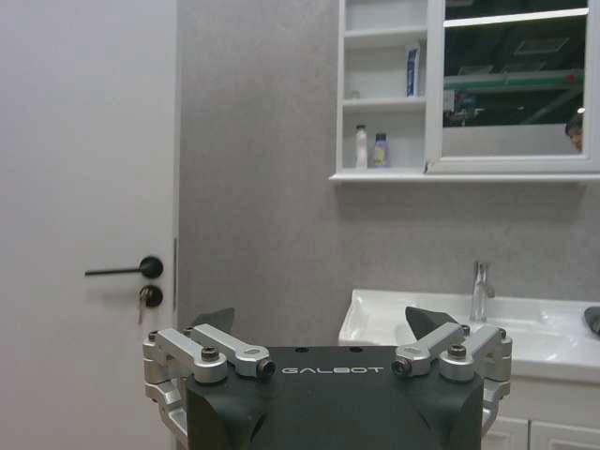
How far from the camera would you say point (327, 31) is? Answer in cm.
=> 124.9
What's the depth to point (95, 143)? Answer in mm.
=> 810
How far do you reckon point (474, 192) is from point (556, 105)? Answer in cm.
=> 32.3
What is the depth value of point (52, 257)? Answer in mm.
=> 841
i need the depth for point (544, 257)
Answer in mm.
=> 1140
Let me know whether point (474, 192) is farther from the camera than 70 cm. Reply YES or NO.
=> YES
